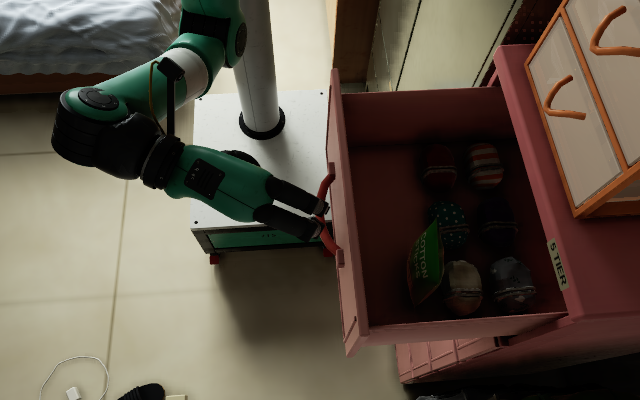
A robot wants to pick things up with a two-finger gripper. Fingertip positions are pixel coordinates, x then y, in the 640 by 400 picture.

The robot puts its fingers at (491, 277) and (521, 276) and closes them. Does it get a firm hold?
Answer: No

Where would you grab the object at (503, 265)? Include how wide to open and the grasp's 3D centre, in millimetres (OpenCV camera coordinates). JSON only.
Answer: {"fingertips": [[482, 285], [536, 284]], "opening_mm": 86, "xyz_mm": [297, 134, 739]}

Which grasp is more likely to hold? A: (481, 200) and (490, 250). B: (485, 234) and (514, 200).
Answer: A

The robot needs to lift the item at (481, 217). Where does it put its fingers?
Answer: [[470, 227], [517, 220]]

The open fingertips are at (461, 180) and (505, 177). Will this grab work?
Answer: Yes

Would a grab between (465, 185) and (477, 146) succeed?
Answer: No

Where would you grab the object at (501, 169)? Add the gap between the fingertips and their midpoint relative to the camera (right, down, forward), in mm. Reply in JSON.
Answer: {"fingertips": [[456, 165], [507, 172]], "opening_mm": 89, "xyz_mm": [284, -54, 825]}

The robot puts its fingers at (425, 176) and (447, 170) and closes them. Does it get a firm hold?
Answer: No

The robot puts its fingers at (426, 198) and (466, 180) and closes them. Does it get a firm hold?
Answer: No

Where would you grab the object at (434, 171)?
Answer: [[413, 171], [457, 170]]

